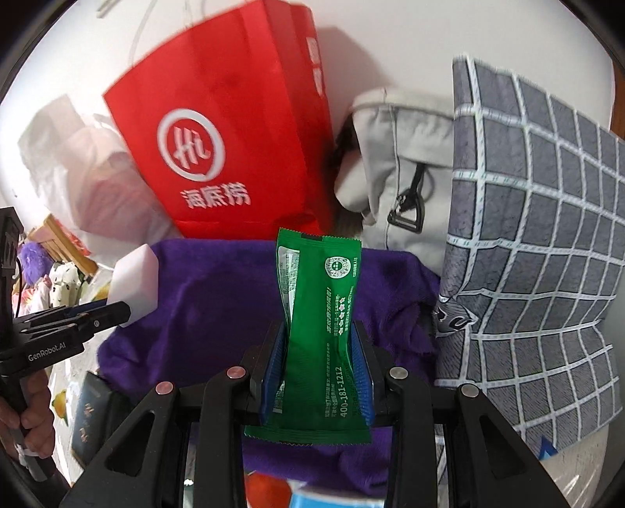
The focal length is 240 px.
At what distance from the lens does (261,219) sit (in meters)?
0.254

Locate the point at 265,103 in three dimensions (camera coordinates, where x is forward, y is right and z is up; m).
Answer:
(0.155, -0.042, 0.128)

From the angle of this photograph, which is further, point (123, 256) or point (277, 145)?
point (123, 256)

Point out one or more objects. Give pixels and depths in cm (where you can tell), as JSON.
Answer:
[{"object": "purple cloth", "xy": [211, 305], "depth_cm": 25.5}, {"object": "grey checked cushion", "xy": [539, 242]}, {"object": "green foil packet", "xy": [318, 336], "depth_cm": 11.0}, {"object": "grey backpack", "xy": [399, 172], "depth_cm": 19.3}, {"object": "dark booklet", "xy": [88, 426]}]

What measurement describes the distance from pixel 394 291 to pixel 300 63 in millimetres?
222

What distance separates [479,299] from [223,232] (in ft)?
0.929

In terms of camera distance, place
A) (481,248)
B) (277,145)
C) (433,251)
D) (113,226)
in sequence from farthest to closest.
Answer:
(113,226)
(433,251)
(277,145)
(481,248)

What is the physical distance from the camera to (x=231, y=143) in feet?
0.614

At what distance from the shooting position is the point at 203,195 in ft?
0.799

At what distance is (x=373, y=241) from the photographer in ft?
0.792

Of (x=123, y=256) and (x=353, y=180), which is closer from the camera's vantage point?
(x=353, y=180)

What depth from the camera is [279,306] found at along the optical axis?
241 millimetres

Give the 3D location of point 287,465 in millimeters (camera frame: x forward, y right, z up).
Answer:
(125, -21, -140)

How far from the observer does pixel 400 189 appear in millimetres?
200

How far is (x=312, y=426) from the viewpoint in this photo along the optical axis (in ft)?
0.266

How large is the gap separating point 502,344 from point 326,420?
6.97 inches

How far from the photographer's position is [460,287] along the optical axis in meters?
0.148

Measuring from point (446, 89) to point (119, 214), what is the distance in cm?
46.3
